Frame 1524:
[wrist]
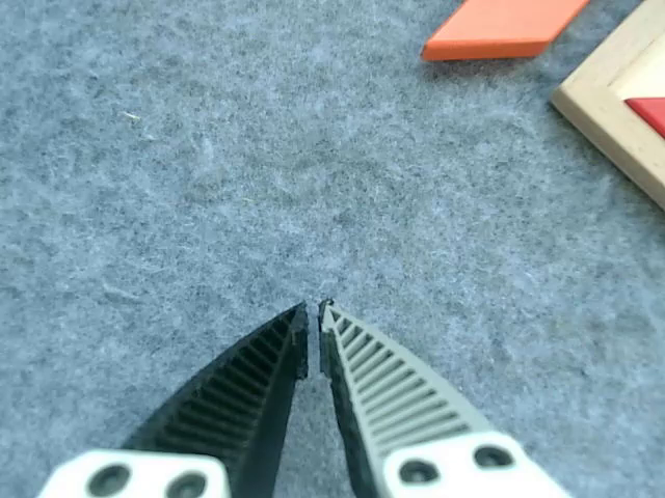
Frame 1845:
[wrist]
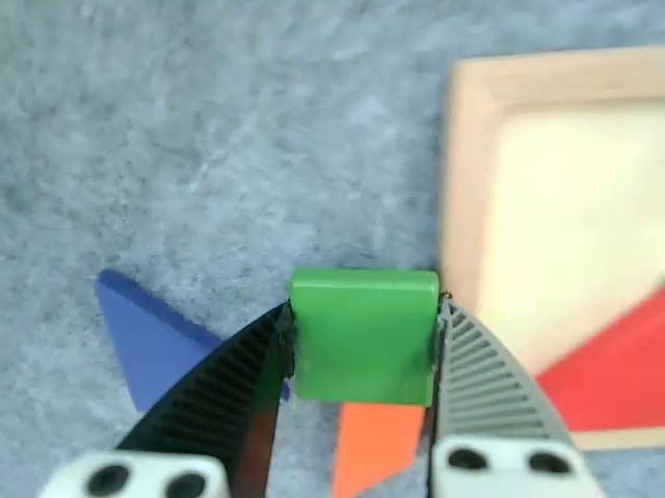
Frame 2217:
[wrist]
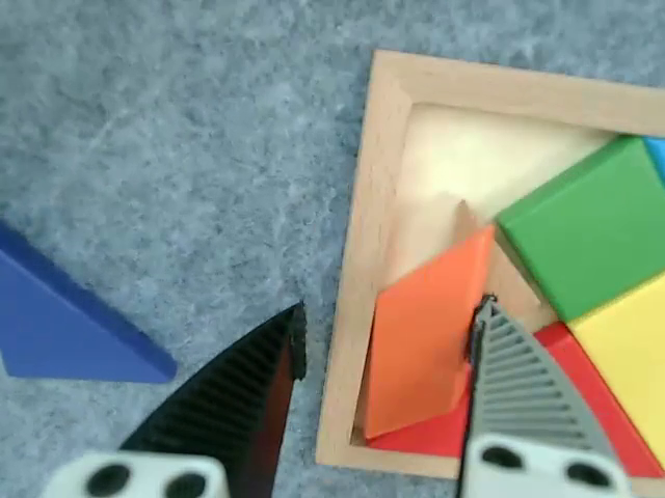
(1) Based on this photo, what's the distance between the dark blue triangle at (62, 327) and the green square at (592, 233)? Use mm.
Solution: 137 mm
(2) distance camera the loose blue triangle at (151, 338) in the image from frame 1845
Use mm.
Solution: 126 mm
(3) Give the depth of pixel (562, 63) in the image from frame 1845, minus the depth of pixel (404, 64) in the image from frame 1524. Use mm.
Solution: -40 mm
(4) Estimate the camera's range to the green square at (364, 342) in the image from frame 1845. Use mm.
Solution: 122 mm
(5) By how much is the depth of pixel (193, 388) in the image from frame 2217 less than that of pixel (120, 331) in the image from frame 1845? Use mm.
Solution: 33 mm
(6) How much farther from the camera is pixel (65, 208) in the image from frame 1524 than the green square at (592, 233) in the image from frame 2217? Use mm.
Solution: 25 mm
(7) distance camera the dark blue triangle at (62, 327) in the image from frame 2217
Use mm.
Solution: 124 mm
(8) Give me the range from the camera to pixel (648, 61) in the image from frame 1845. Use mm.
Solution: 98 mm
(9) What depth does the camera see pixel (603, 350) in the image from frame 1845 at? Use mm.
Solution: 133 mm
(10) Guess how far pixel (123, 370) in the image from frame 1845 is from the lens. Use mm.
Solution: 134 mm
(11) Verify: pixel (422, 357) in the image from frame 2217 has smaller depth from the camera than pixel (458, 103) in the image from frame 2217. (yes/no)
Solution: no
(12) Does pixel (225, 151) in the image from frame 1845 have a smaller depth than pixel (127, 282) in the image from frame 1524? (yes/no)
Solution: yes
